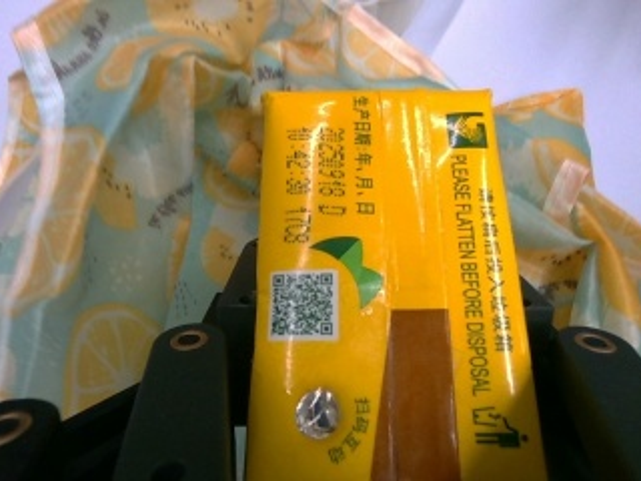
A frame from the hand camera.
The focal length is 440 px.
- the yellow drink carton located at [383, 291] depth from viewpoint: 7.4 cm
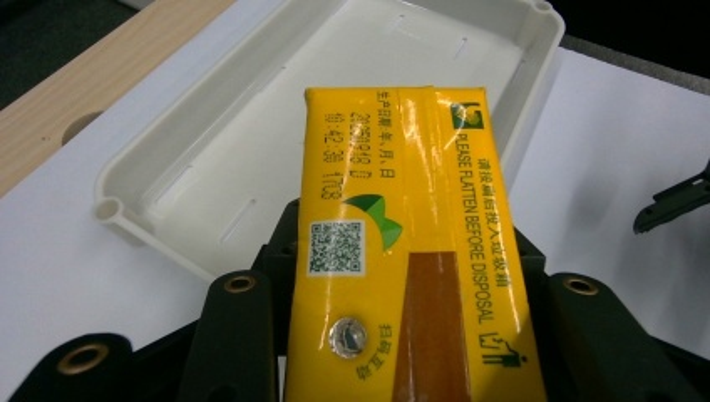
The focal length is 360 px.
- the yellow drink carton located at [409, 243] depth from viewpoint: 7.4 cm
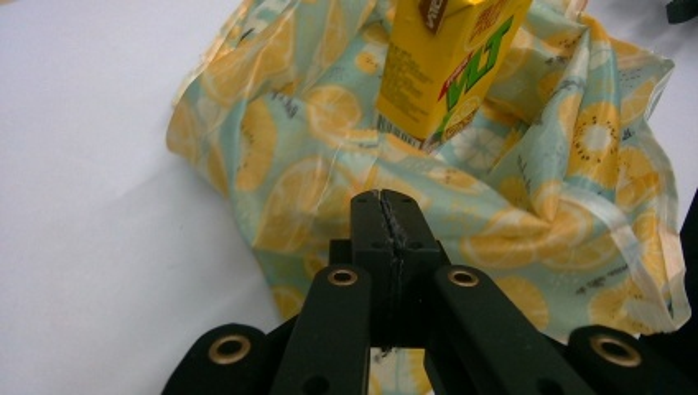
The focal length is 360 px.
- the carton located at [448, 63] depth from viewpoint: 17.1 cm
